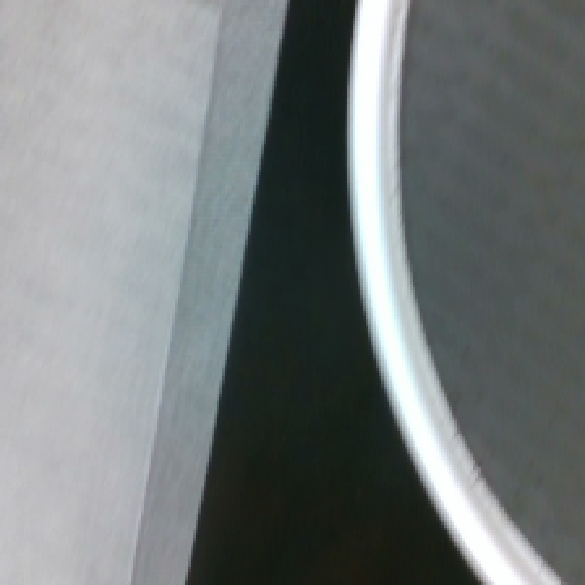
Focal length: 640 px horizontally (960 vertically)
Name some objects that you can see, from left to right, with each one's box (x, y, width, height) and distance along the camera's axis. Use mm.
1. gray fabric panel: [0, 0, 219, 585]; 446 mm
2. gray fabric panel: [133, 0, 154, 585]; 424 mm
3. gray fabric panel: [402, 0, 183, 585]; 233 mm

